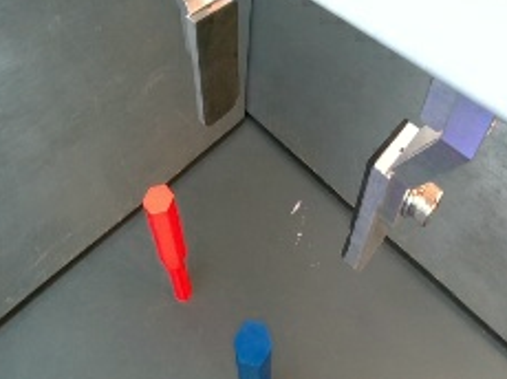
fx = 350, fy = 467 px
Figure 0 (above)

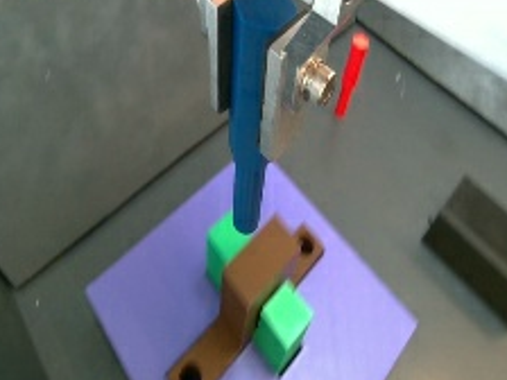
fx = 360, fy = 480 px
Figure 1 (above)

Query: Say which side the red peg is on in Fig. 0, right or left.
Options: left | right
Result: left
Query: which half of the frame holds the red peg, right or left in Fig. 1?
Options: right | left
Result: right
